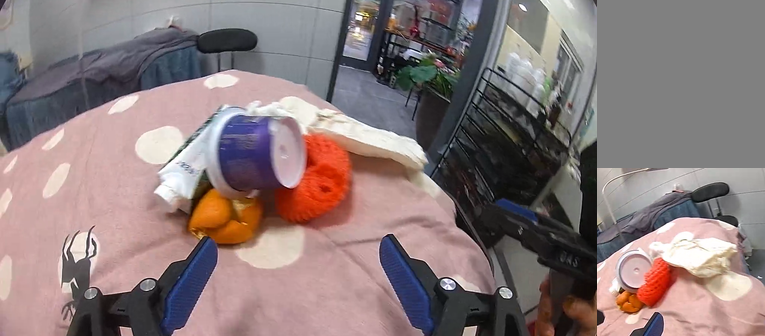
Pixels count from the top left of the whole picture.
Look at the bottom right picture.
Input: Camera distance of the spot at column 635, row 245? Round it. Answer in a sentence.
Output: It's about 54 centimetres away.
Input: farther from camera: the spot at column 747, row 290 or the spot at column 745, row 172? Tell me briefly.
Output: Looks like the spot at column 745, row 172.
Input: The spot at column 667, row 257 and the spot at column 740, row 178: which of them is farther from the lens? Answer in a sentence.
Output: The spot at column 740, row 178 is further away.
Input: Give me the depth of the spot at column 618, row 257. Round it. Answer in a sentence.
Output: The spot at column 618, row 257 sits about 57 centimetres away.
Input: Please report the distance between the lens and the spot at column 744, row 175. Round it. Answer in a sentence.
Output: It's roughly 104 centimetres from the lens.
